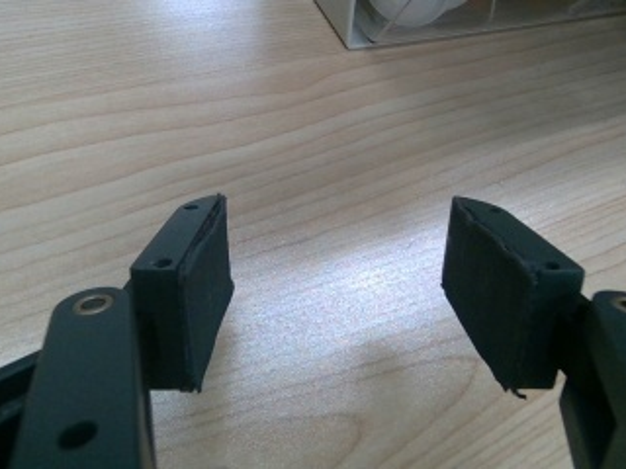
What depth does the camera see the organizer at <445, 26> at? Use a full sentence. Answer: The organizer at <445, 26> appears at a camera distance of 20.4 centimeters.
i need the depth for point <134, 32>
Use a full sentence. Answer: Along the camera's viewing axis, point <134, 32> is 18.1 centimeters out.
how far between point <2, 42> and the organizer at <445, 26>
Use a full sentence. Answer: The vector from point <2, 42> to the organizer at <445, 26> has a length of 19.2 centimeters.
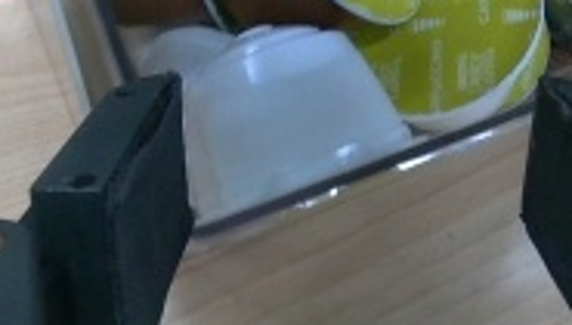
What depth does the camera see the white capsule at <279, 116> at? Use a full sentence. Answer: The white capsule at <279, 116> appears at a camera distance of 12.3 centimeters.
i need the depth for point <242, 122>
Use a full sentence. Answer: Along the camera's viewing axis, point <242, 122> is 12.3 centimeters out.
how far between the white capsule at <279, 116> and point <338, 20>
Use a full sentence. Answer: The vector from the white capsule at <279, 116> to point <338, 20> has a length of 2.6 centimeters.
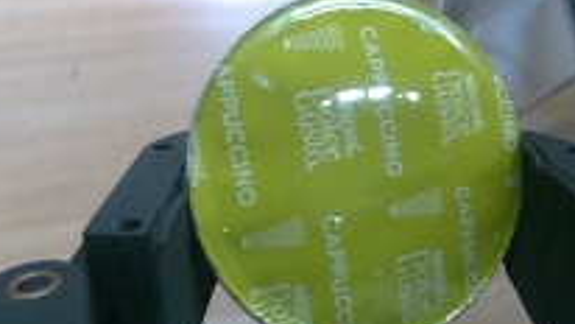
What depth does the camera see point <118, 85> at? Use a full sentence. Answer: Point <118, 85> appears at a camera distance of 22.5 centimeters.
i need the depth for the lime-green coffee capsule at <355, 168>
Use a full sentence. Answer: Along the camera's viewing axis, the lime-green coffee capsule at <355, 168> is 7.7 centimeters out.
how far between point <565, 166> and the lime-green coffee capsule at <355, 168>
Use a full sentence. Answer: The vector from point <565, 166> to the lime-green coffee capsule at <355, 168> has a length of 2.8 centimeters.
